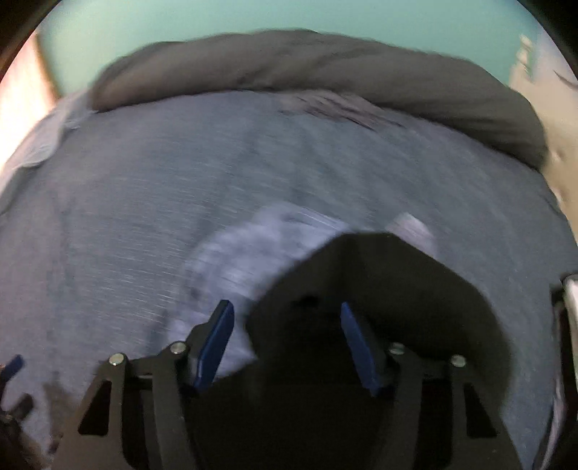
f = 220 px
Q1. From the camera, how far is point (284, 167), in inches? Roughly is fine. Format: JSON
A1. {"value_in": 13}

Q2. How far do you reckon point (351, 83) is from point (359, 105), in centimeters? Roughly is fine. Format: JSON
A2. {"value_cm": 7}

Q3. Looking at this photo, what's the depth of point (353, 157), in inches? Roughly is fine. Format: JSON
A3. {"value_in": 14}

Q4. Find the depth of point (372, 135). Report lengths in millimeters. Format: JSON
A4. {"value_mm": 401}

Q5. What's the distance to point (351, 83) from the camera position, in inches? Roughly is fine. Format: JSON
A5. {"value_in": 17}

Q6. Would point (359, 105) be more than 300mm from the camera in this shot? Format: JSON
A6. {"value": true}

